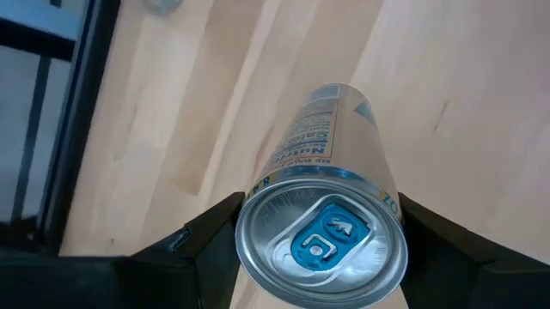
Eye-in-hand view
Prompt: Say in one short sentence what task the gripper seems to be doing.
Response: The gripper seems to be grasping a drink can above a wooden surface.

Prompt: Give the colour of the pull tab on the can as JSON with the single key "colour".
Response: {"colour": "blue"}

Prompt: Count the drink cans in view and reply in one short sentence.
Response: There is one drink can.

Prompt: How far away from the viewer does the silver-topped can seen at <322, 245> sit? Answer in cm. Roughly is fine.
Response: about 8 cm

Prompt: What's the 3D distance the silver-topped can seen at <322, 245> to point <196, 266>? Answer in cm. Roughly is fine.
Response: about 4 cm

